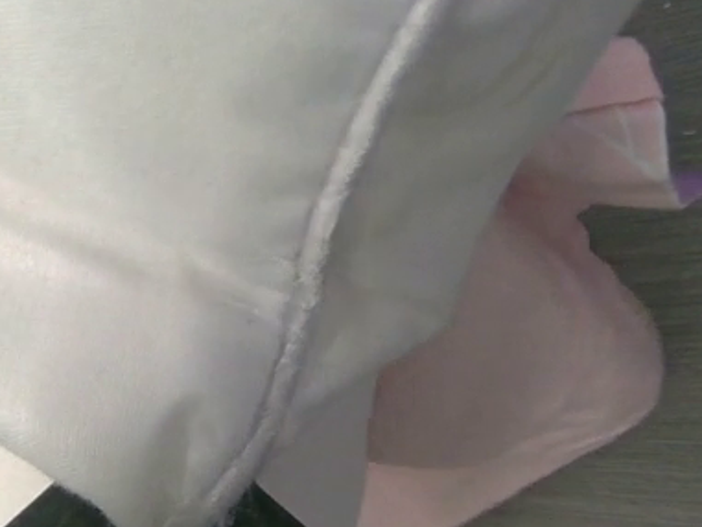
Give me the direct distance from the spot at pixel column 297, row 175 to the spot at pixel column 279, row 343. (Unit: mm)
19 millimeters
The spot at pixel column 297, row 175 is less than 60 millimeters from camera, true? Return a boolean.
false
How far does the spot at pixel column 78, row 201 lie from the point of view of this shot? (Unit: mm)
89 millimeters
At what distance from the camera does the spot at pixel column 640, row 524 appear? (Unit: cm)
38 centimeters
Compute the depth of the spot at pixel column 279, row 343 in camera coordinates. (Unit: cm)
9 centimeters
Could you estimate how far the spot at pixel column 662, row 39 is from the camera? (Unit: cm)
42 centimeters
